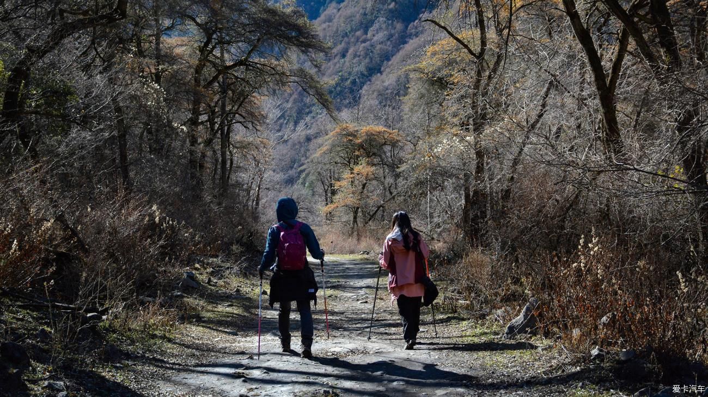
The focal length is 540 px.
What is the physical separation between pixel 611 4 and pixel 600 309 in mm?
3838

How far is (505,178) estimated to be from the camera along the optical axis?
10477mm

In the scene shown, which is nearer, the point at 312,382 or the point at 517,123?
the point at 312,382

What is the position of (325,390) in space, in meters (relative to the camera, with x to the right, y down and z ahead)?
(-0.25, 1.71, 4.75)

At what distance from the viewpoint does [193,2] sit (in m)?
12.3

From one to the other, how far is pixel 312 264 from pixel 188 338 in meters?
14.3

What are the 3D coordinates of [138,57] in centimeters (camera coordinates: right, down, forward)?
(-617, -405, 1533)

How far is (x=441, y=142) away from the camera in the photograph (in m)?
16.0

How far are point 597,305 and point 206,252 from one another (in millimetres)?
12118

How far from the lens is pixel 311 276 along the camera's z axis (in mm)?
6438

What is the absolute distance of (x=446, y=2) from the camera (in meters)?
6.33

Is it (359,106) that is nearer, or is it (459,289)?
(459,289)

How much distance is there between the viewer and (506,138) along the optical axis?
9.56 m

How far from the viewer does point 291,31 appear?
16375 mm

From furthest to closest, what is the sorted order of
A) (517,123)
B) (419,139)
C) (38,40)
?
(419,139), (38,40), (517,123)

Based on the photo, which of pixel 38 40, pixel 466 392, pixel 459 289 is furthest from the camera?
pixel 459 289

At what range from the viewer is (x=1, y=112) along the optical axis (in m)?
7.89

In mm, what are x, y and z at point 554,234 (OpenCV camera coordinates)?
(3077, 548, 8227)

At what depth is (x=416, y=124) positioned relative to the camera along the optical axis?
2617 centimetres

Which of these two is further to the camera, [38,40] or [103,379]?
[38,40]

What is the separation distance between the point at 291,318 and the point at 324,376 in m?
5.05

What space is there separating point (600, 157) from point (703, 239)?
1.65 m

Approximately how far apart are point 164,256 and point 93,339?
624cm
